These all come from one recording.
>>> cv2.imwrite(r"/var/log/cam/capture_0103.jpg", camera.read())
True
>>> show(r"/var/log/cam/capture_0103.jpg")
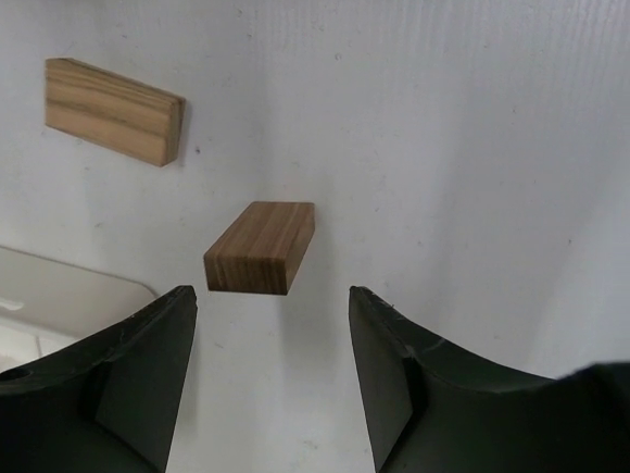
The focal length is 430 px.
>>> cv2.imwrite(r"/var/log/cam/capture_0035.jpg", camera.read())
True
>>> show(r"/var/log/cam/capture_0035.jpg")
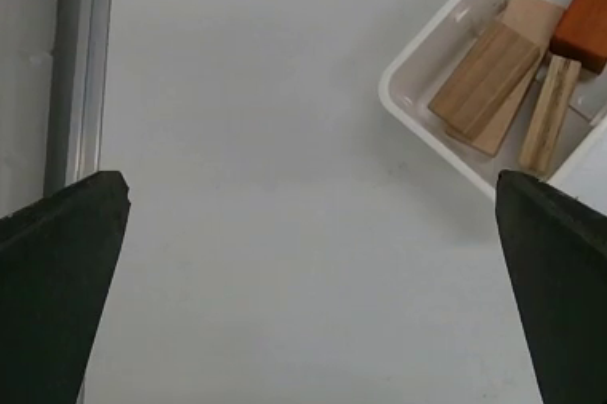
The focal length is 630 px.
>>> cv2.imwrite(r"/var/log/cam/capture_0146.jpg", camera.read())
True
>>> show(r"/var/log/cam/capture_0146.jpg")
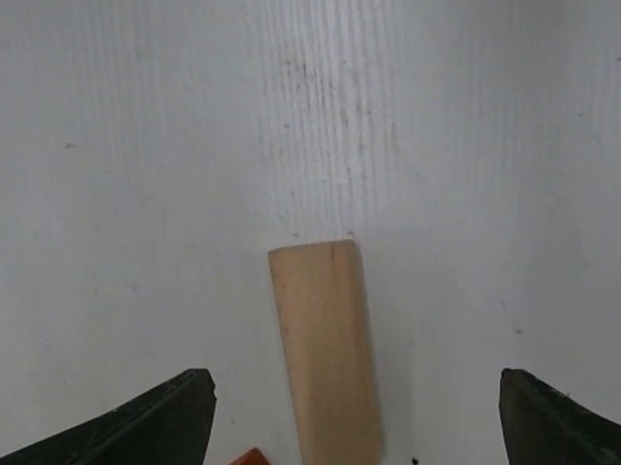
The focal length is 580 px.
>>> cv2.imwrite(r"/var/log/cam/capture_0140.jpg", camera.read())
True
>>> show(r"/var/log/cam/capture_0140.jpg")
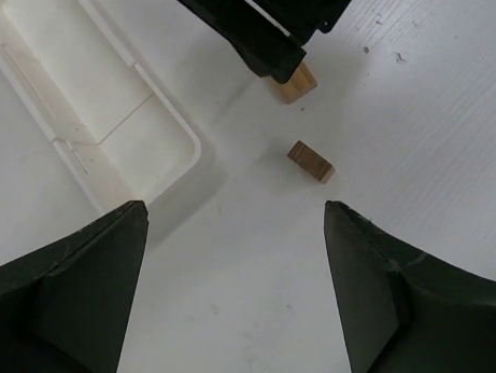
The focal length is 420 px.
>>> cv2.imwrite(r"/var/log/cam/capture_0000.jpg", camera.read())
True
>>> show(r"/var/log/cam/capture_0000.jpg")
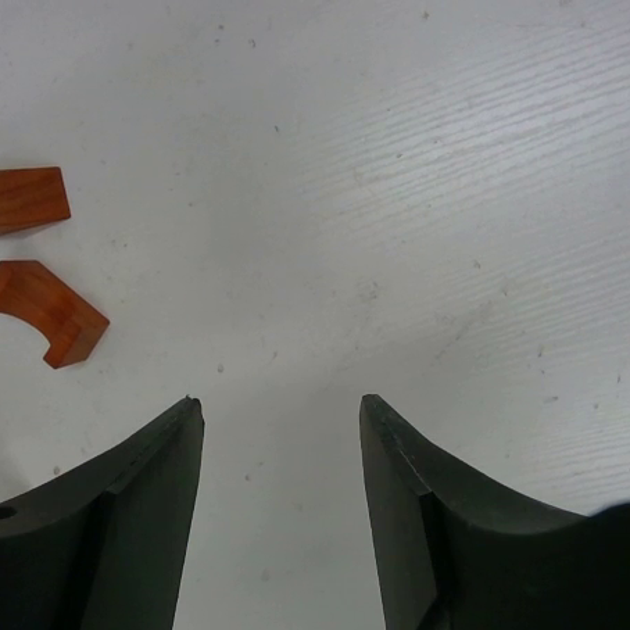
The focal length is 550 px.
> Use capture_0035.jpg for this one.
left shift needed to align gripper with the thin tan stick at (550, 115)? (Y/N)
N
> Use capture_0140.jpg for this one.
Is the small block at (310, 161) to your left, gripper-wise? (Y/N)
N
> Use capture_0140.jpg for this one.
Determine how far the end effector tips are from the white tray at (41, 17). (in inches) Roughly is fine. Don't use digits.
Fifteen inches
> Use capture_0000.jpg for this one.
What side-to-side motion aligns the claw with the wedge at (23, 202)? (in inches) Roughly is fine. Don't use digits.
Left six inches
